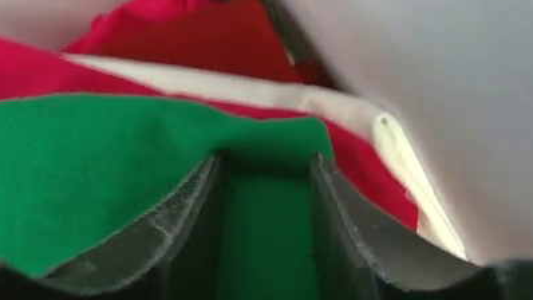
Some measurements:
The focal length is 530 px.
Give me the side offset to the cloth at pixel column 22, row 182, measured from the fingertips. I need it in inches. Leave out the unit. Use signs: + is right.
-2.4
